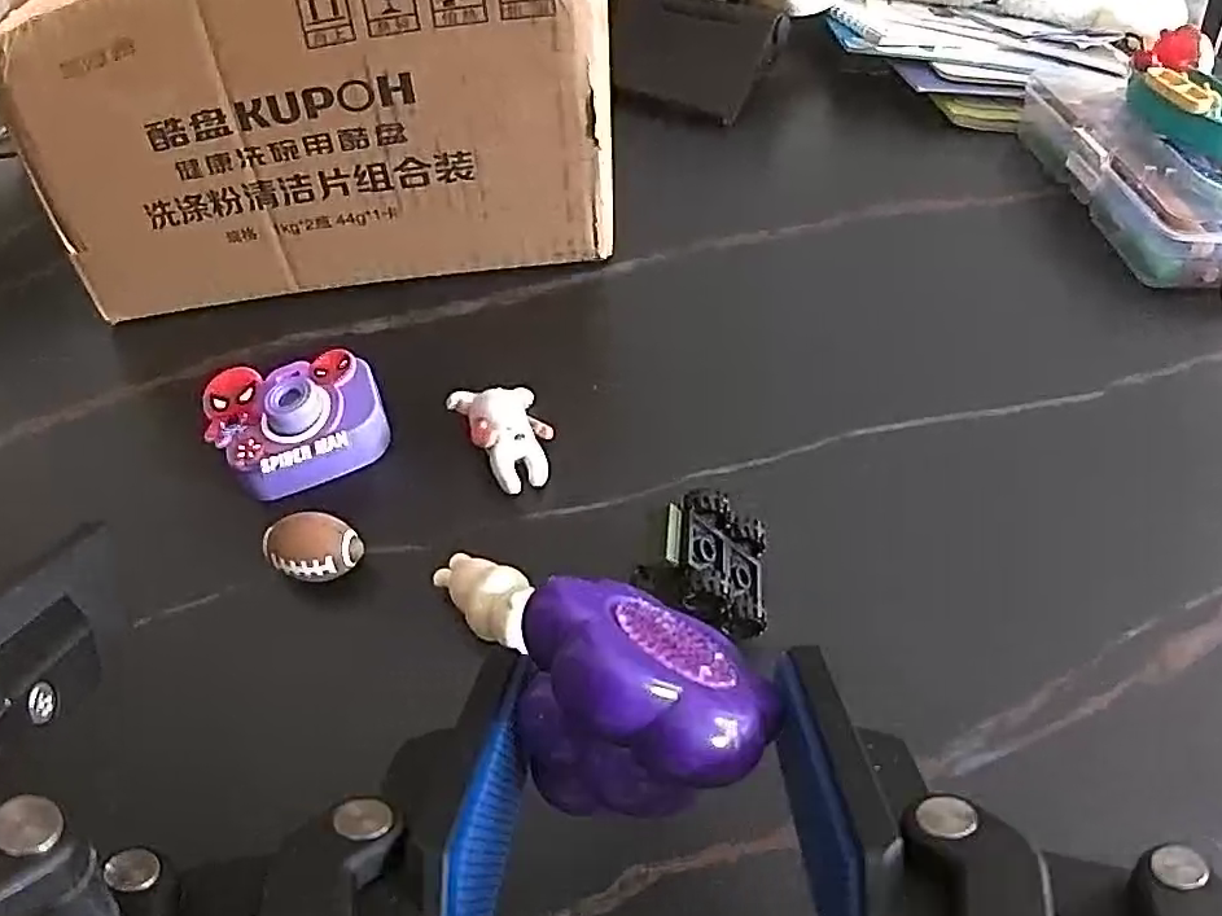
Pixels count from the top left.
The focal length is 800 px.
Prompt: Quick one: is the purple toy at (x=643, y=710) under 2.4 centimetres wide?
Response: no

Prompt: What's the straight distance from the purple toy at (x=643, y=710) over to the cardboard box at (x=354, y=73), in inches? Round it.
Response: 9

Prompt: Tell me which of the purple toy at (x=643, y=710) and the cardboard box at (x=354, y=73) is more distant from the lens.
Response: cardboard box

